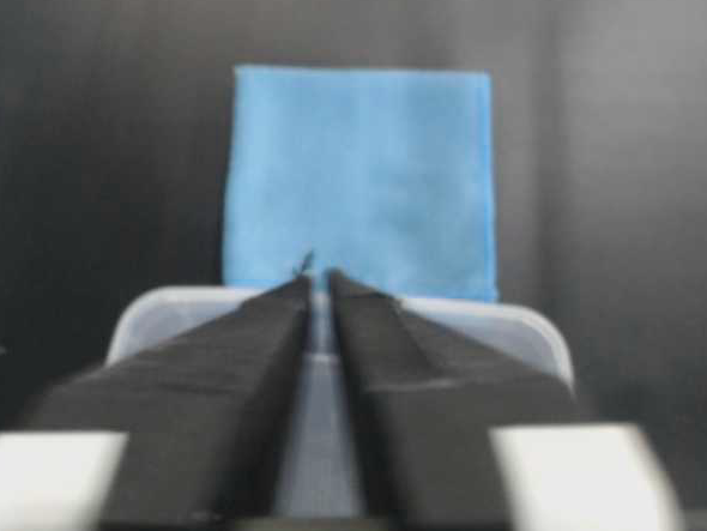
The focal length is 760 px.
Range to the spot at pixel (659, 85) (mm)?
486
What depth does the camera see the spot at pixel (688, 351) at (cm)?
44.2
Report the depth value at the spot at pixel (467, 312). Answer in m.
0.364
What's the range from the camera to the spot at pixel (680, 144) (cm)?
47.6
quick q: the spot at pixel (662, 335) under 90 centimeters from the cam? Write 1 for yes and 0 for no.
1
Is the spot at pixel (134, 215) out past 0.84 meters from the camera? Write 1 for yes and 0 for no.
0
